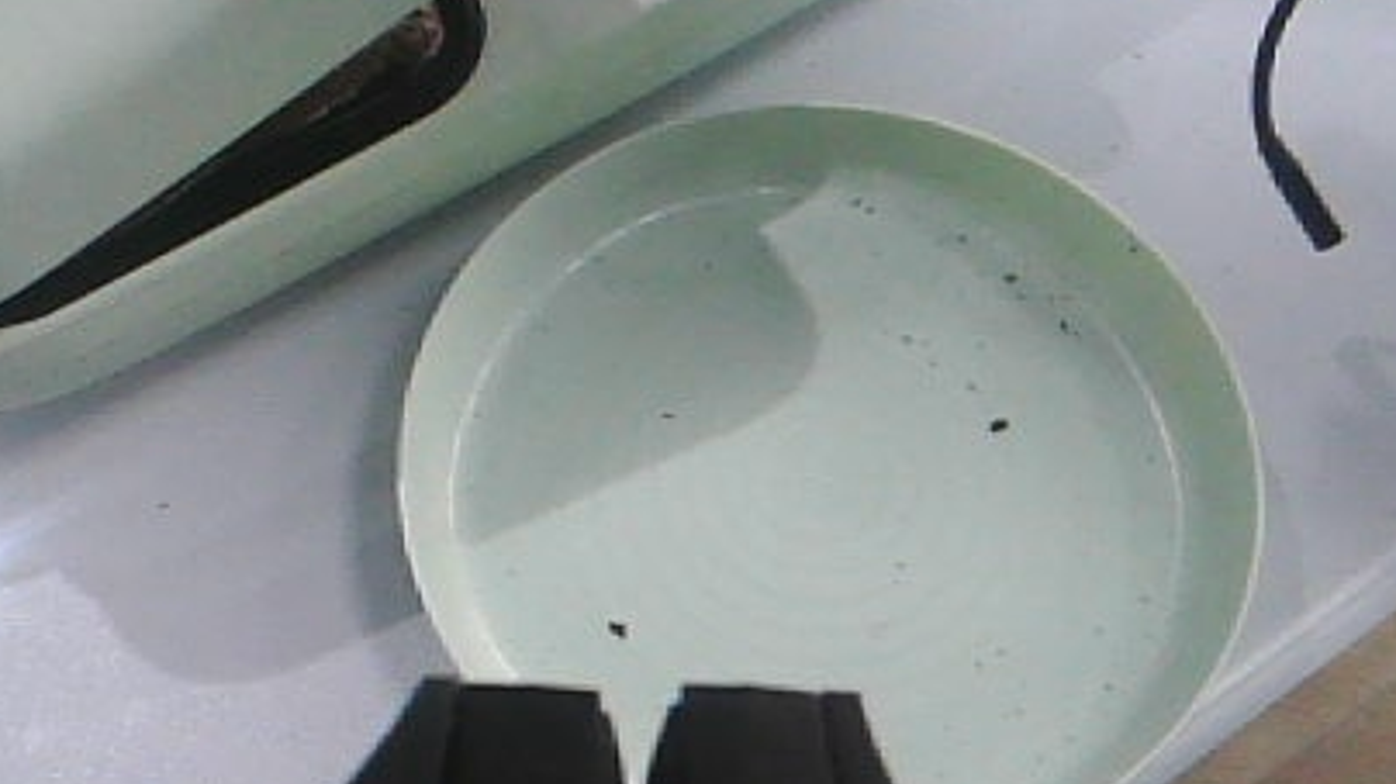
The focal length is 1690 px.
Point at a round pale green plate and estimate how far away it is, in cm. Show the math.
Position in the image: (820, 398)
Edges: (420, 359), (1251, 569)
Span in the image = sqrt((1251 - 420)^2 + (569 - 359)^2) = 857 px
Actual span: about 18.4 cm
Depth = focal length * actual span / span in the image = 1690 * 18.4 / 857 = 36.3 cm
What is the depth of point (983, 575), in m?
0.37
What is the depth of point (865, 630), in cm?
36.3
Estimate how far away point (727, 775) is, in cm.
10.1
